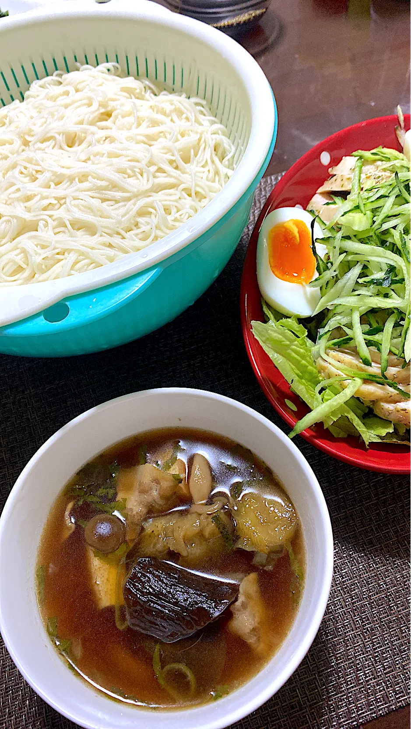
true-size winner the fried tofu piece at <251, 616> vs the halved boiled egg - The halved boiled egg.
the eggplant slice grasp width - 29 mm.
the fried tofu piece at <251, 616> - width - 15 mm.
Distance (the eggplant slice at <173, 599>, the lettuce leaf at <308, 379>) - 116 mm.
